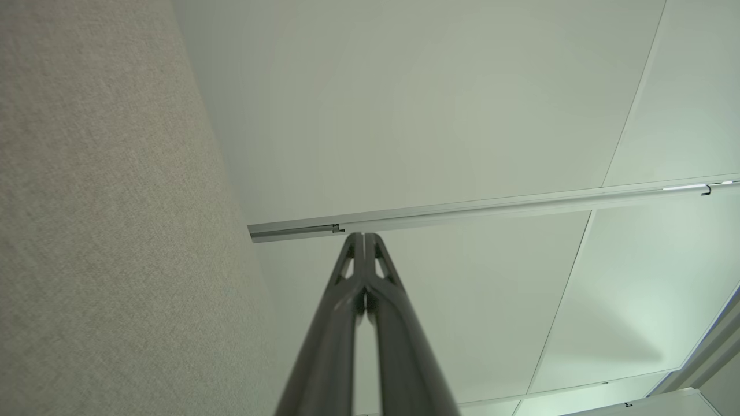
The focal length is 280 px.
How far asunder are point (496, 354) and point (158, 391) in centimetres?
112.5

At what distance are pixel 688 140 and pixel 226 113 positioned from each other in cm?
109.2

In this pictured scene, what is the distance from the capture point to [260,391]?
15.36 inches

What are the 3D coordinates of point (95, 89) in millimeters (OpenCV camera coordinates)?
(-183, -87, 181)

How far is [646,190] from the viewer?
724mm

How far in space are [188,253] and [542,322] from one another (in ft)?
3.621

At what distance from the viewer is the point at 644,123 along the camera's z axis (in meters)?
0.631

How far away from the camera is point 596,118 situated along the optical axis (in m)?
0.621

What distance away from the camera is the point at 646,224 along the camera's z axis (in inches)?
31.02

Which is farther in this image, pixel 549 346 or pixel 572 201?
pixel 549 346

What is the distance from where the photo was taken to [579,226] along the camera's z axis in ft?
2.571

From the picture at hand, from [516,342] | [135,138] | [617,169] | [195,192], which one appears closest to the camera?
[135,138]

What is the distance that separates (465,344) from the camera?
101.1 centimetres

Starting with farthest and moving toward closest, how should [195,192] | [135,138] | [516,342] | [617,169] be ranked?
[516,342], [617,169], [195,192], [135,138]

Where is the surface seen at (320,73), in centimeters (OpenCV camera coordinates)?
(-10.1, -29.8, 57.9)

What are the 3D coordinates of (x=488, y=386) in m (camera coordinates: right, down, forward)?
(0.489, 0.693, 1.154)

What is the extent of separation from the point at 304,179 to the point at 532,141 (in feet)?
1.764

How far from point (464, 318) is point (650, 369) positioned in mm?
1000

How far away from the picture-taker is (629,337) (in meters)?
1.052

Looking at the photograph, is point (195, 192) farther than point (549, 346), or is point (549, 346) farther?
point (549, 346)

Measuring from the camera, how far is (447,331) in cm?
97.0

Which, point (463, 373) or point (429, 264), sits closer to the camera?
point (429, 264)

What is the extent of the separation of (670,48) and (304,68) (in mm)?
763
